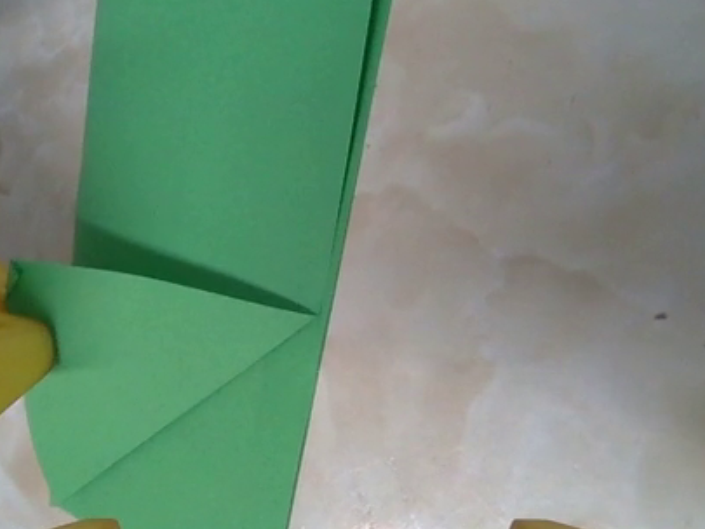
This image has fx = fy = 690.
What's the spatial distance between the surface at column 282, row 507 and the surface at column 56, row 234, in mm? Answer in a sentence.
The surface at column 282, row 507 and the surface at column 56, row 234 sit about 120 mm from each other.
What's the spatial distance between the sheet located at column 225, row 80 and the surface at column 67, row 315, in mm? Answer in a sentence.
The sheet located at column 225, row 80 and the surface at column 67, row 315 sit about 79 mm from each other.
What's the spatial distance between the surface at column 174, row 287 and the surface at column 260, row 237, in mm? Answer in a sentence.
The surface at column 174, row 287 and the surface at column 260, row 237 sit about 27 mm from each other.
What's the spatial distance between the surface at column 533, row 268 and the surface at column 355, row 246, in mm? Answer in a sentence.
The surface at column 533, row 268 and the surface at column 355, row 246 sit about 40 mm from each other.
